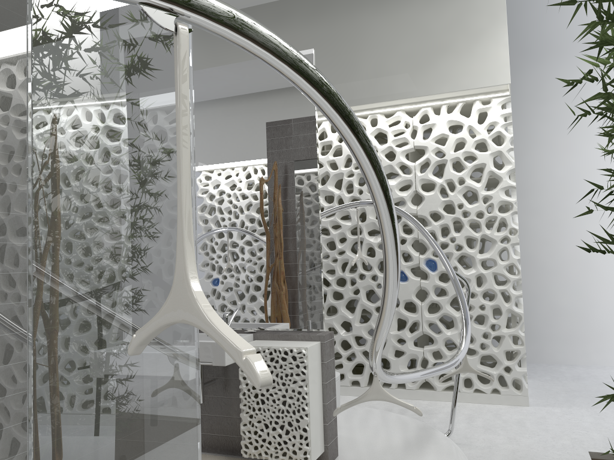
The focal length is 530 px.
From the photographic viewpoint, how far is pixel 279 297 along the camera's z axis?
3.78 m

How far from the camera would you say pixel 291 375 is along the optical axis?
3.58 meters

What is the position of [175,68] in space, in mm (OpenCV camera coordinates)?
(-215, -265, 872)

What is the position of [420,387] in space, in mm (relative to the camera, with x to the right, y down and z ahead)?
(1214, 1697, 5713)

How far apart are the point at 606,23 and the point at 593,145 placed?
5595 millimetres

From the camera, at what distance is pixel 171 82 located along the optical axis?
6.72 feet

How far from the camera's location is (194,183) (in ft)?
7.09

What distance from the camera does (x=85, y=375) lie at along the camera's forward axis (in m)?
1.56

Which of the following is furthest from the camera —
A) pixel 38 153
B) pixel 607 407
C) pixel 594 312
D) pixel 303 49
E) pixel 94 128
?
pixel 594 312

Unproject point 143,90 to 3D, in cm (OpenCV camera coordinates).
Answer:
(-58, -49, 189)

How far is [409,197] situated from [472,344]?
65.2 inches

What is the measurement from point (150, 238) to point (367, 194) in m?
4.23

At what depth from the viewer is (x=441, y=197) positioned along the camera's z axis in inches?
221

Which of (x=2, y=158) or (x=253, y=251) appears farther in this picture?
(x=253, y=251)

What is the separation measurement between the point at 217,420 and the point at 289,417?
0.73 m

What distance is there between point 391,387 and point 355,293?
163 centimetres

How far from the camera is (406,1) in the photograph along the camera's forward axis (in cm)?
543

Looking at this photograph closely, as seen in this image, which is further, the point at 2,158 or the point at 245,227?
the point at 245,227

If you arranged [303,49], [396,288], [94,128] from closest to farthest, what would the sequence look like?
[94,128]
[396,288]
[303,49]

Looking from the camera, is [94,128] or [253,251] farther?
[253,251]

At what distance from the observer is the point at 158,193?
1936 mm

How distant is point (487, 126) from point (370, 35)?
1536 millimetres

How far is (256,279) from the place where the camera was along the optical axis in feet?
12.6
